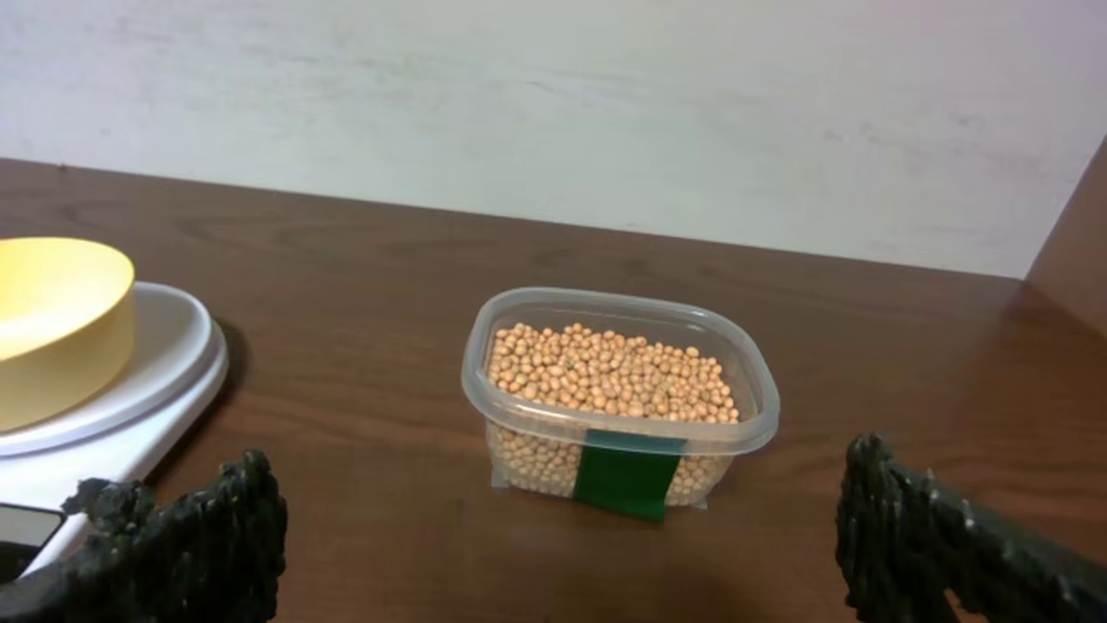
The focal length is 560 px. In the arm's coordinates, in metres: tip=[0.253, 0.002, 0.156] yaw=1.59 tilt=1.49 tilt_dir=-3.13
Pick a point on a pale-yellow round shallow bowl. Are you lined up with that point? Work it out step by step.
Pale-yellow round shallow bowl: at (66, 277)
Going straight down, the gripper lands: below the image
Error right in the image ≈ -0.254 m
Error up in the image ≈ 0.203 m
Image right, in the arm's axes = (cos(yaw), sin(yaw)) = (cos(1.59), sin(1.59)) = (-0.019, 1.000)
Image up, in the arm's axes = (-sin(yaw), cos(yaw)) = (-1.000, -0.019)
Move = error right × image right + error up × image up = -0.254 × (-0.019, 1.000) + 0.203 × (-1.000, -0.019) = (-0.198, -0.258) m
Target = tip + move = (0.253, 0.002) + (-0.198, -0.258) = (0.055, -0.256) m
Distance to move = √((-0.198)² + (-0.258)²) = 0.325 m
Lined up (within 0.02 m)? 0.325 ≥ 0.02, so no
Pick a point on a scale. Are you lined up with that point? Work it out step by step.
Scale: at (106, 442)
Going straight down, the gripper lands: below the image
Error right in the image ≈ -0.198 m
Error up in the image ≈ 0.132 m
Image right, in the arm's axes = (cos(yaw), sin(yaw)) = (cos(1.59), sin(1.59)) = (-0.019, 1.000)
Image up, in the arm's axes = (-sin(yaw), cos(yaw)) = (-1.000, -0.019)
Move = error right × image right + error up × image up = -0.198 × (-0.019, 1.000) + 0.132 × (-1.000, -0.019) = (-0.128, -0.201) m
Target = tip + move = (0.253, 0.002) + (-0.128, -0.201) = (0.125, -0.199) m
Distance to move = √((-0.128)² + (-0.201)²) = 0.238 m
Lined up (within 0.02 m)? 0.238 ≥ 0.02, so no
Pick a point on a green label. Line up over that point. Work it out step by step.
Green label: at (625, 476)
Going straight down, the gripper lands: below the image
Error right in the image ≈ 0.050 m
Error up in the image ≈ 0.134 m
Image right, in the arm's axes = (cos(yaw), sin(yaw)) = (cos(1.59), sin(1.59)) = (-0.019, 1.000)
Image up, in the arm's axes = (-sin(yaw), cos(yaw)) = (-1.000, -0.019)
Move = error right × image right + error up × image up = 0.050 × (-0.019, 1.000) + 0.134 × (-1.000, -0.019) = (-0.135, 0.047) m
Target = tip + move = (0.253, 0.002) + (-0.135, 0.047) = (0.118, 0.049) m
Distance to move = √((-0.135)² + 0.047²) = 0.143 m
Lined up before the move (within 0.02 m)? 0.143 ≥ 0.02, so no
